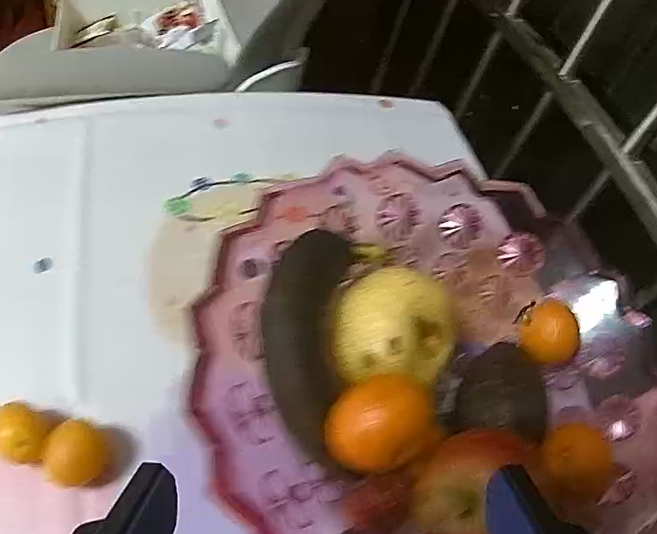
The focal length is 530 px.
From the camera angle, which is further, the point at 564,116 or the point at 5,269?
the point at 564,116

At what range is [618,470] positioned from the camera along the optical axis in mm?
250

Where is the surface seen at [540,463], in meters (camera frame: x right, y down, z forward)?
(0.097, 0.086, 0.211)

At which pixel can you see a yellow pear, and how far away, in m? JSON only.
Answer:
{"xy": [397, 322], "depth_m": 0.250}

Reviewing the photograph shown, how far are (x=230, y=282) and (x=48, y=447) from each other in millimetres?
120

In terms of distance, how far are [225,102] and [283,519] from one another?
339 millimetres

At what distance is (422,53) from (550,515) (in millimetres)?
748

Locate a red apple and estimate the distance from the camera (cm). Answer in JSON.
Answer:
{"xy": [452, 497], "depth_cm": 20.3}

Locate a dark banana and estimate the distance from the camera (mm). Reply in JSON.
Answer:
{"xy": [297, 331], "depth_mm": 240}

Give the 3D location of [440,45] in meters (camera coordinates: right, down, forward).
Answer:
(0.157, -0.317, 0.687)

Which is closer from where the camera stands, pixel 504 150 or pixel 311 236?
pixel 311 236

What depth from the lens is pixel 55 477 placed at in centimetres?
21.1

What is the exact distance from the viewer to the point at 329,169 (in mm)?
295

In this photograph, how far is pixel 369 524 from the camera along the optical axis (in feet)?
0.692

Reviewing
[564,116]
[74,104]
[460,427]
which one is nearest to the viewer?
[460,427]

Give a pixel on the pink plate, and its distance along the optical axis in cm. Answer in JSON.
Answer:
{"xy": [241, 432], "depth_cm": 21.2}

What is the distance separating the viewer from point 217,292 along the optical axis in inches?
9.27

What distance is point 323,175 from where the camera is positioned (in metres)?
0.293

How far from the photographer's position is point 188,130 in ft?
1.291

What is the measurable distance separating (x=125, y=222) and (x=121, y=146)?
0.253ft

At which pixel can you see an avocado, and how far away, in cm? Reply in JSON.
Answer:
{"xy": [502, 396], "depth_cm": 25.4}

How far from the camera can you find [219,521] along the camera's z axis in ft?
0.773
